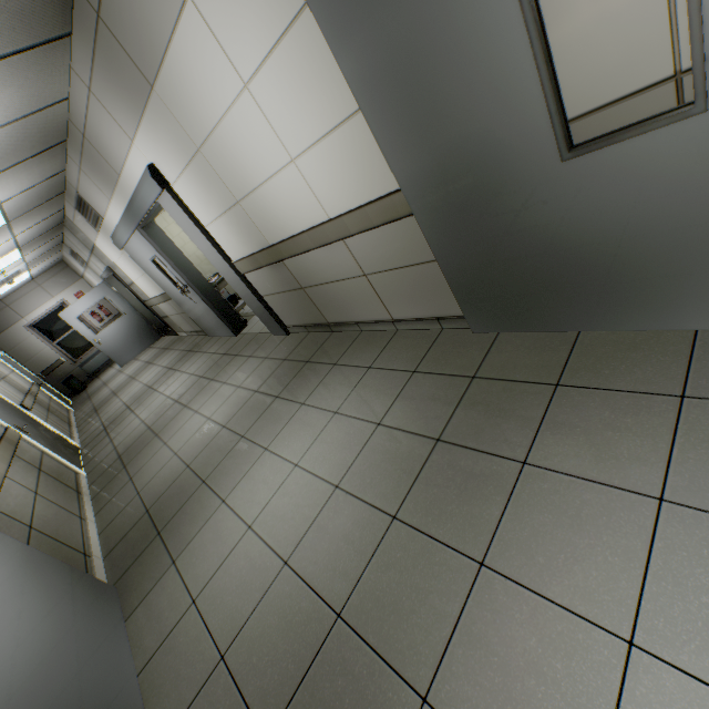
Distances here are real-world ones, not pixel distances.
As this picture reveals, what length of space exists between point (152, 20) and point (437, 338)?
2919mm

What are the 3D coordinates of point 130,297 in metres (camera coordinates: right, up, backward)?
(-6.24, 1.59, -9.86)

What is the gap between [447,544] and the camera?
5.28 feet

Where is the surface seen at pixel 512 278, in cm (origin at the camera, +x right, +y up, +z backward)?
(93, 45, -209)

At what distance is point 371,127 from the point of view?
6.27 feet

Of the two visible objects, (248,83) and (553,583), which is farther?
(248,83)

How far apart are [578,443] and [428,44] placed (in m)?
1.86

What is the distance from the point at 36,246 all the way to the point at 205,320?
4.72 meters

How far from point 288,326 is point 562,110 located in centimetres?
375

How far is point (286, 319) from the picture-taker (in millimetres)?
4590

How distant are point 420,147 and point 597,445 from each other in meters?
1.67

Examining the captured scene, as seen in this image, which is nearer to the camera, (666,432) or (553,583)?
(553,583)

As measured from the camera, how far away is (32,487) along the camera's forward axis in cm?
348

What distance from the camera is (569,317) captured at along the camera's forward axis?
2053mm

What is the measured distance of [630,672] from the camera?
1046mm

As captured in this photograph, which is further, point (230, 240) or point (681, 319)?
point (230, 240)

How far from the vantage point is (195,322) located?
7066 mm

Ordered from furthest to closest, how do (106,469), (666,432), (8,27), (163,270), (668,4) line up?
(163,270) → (106,469) → (8,27) → (666,432) → (668,4)

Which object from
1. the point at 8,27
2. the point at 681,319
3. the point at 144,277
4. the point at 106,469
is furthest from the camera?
the point at 144,277

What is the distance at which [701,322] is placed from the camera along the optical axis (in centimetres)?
167

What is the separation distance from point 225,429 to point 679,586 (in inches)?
139

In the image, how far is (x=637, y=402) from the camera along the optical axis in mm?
1608

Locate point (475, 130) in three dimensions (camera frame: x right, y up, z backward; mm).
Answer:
(556, 1029, -1626)
